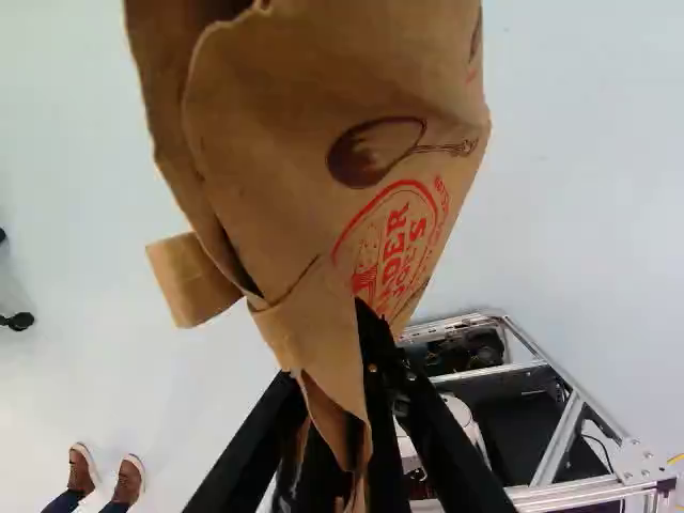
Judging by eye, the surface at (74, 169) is 89.9 centimeters from the camera.
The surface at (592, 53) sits 64.0 centimeters from the camera.
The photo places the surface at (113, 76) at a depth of 80.4 centimeters.
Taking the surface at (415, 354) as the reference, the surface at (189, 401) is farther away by 30.0 centimeters.
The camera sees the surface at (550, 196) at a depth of 71.4 centimeters.
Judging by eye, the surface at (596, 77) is 64.6 centimeters from the camera.
